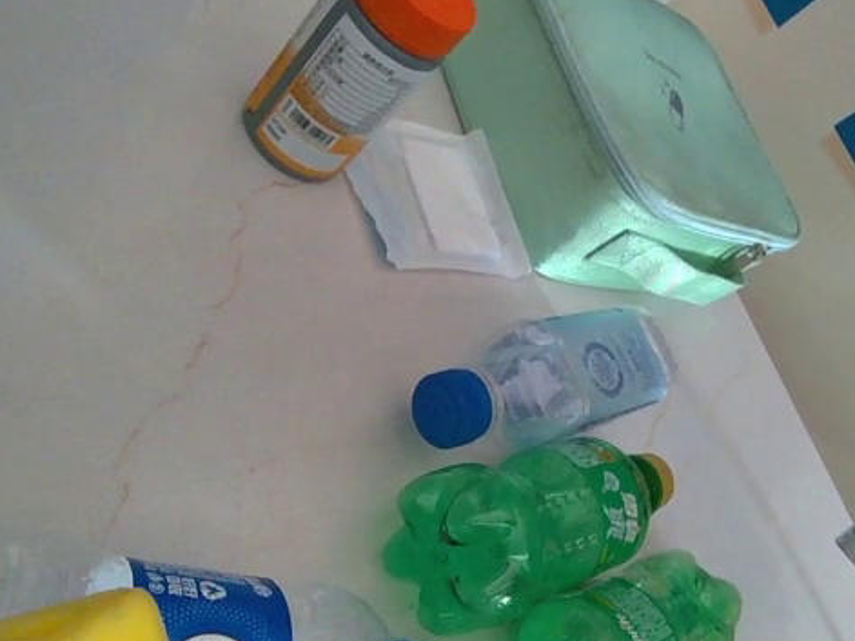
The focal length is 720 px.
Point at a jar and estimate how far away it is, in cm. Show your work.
Location: (353, 60)
Opposite edges: (306, 17), (406, 95)
Size in the image = sqrt((406 - 306)^2 + (95 - 17)^2) = 127 px
Actual size ≈ 5.0 cm
Distance from the camera = focal length * actual size / size in the image = 720 * 5.0 / 127 = 28.3 cm
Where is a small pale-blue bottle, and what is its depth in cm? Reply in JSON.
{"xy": [561, 380], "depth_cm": 32.4}
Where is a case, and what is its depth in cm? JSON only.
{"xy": [625, 126], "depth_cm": 40.8}
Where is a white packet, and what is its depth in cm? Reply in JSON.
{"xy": [443, 197], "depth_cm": 40.2}
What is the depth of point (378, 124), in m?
0.32
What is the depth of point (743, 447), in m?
0.53
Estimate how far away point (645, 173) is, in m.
0.39
